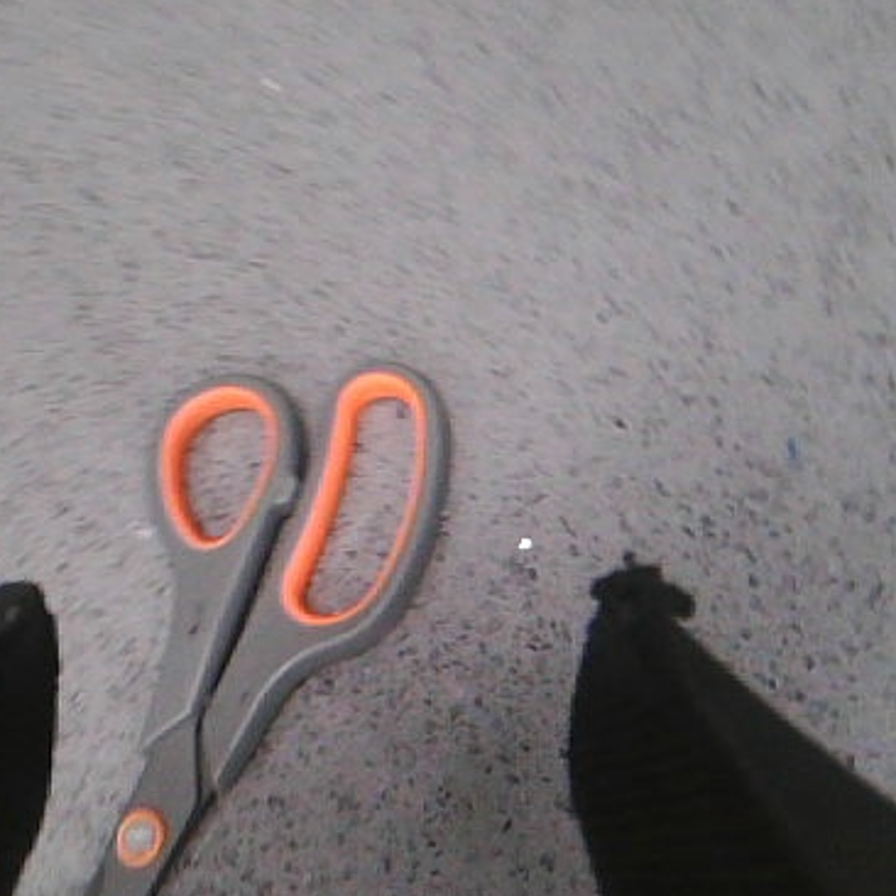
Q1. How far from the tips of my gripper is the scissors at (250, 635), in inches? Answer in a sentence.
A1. The gap is 6.4 inches.

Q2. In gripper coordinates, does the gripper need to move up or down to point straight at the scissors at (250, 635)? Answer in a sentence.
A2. It's down in the gripper's frame.

